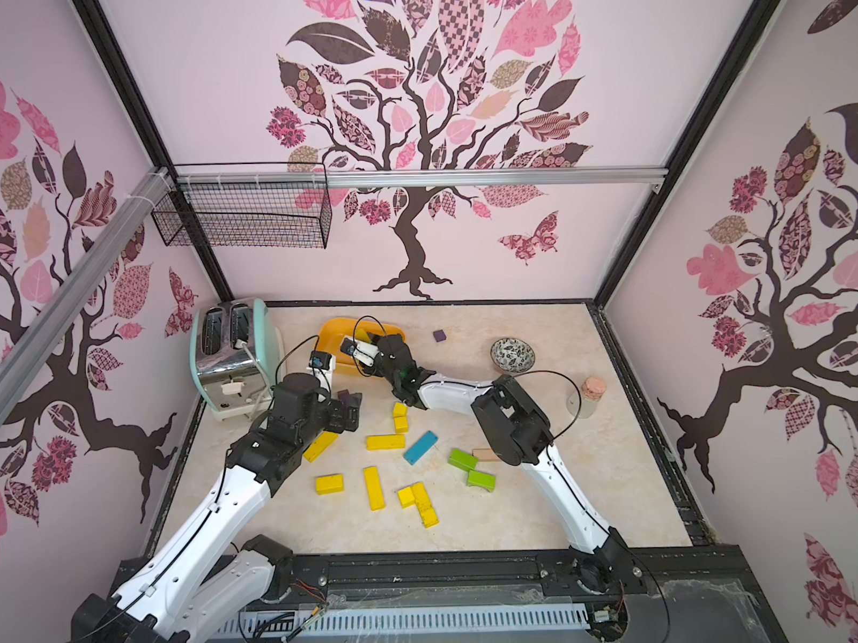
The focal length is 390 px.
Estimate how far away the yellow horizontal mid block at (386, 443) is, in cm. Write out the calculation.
Real size ≈ 9.6 cm
Edges: (366, 443), (406, 443)
Size in the image = 406 − 366 = 40 px
Distance from the camera = focal length × real size / size in the image = 390 × 9.6 / 40 = 93.6 cm
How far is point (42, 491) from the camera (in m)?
0.613
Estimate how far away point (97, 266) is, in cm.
68.2
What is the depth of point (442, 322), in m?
1.196
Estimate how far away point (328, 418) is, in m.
0.682
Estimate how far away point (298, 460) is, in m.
0.574
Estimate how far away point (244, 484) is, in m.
0.505
